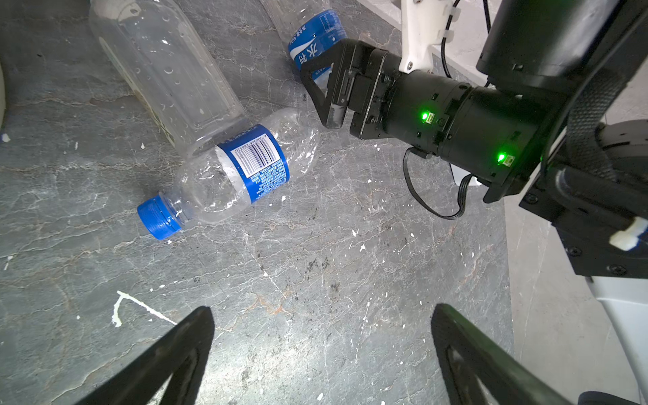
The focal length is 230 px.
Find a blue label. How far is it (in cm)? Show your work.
Position in the image: (255, 152)
Endpoints: (238, 172), (280, 148)
Size in the image = sqrt((280 - 238)**2 + (172 - 148)**2) = 48 px
Actual size ~ 4.0 cm
Depth = focal length * actual size / size in the image = 230 * 4.0 / 48 = 19.2 cm
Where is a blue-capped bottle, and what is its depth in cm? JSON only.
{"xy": [226, 178], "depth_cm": 17.7}
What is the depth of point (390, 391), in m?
0.323
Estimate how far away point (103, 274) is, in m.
0.173
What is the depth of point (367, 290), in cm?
31.4
